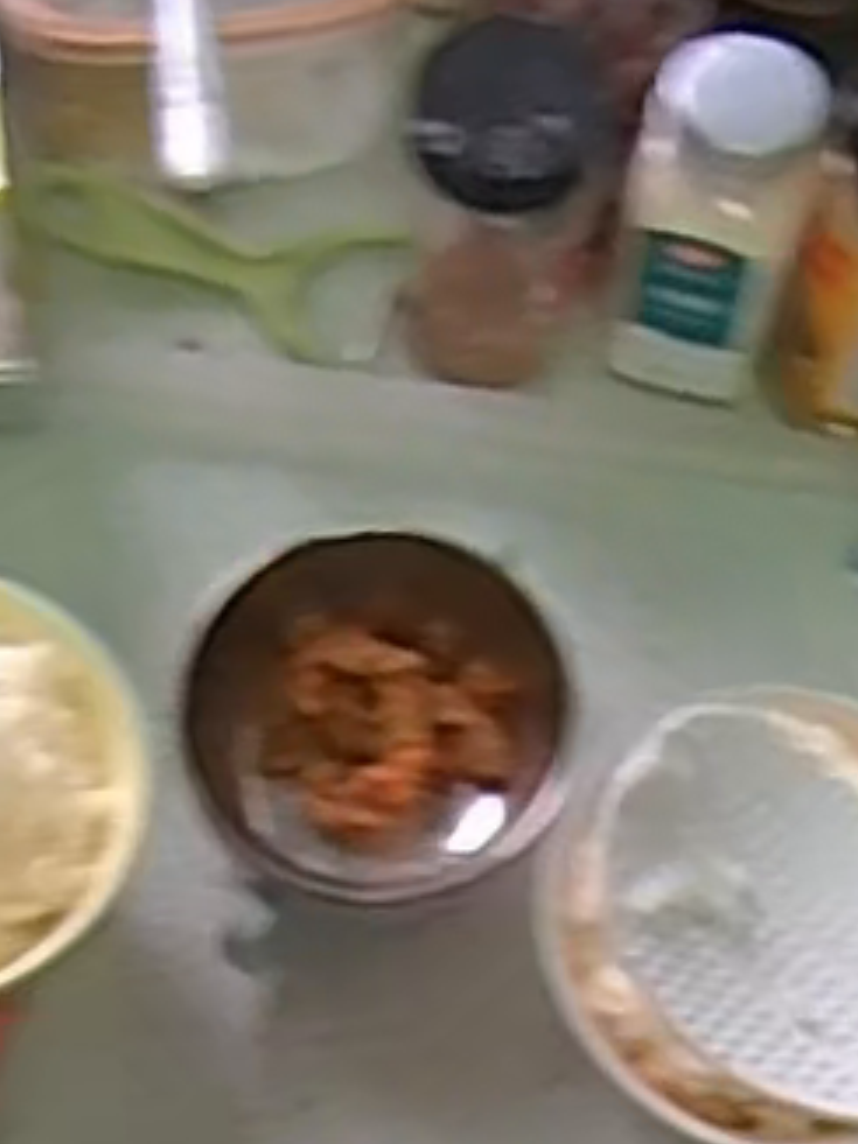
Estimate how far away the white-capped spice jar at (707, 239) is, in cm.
61.1
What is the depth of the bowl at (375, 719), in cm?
58.0
